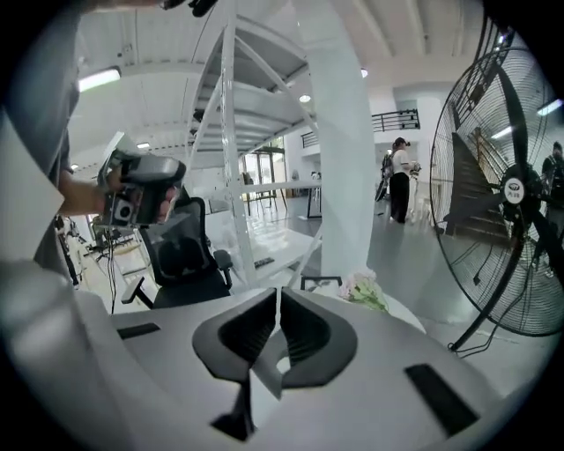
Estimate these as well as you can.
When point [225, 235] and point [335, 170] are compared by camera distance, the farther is point [225, 235].
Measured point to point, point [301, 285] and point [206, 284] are 690 millimeters apart.
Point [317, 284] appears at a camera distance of 449 millimeters.
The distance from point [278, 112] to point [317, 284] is 893 millimeters.
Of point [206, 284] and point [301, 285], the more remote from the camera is point [206, 284].
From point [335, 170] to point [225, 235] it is 719 millimeters.
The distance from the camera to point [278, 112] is 634 millimeters.
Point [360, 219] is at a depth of 587 millimeters.
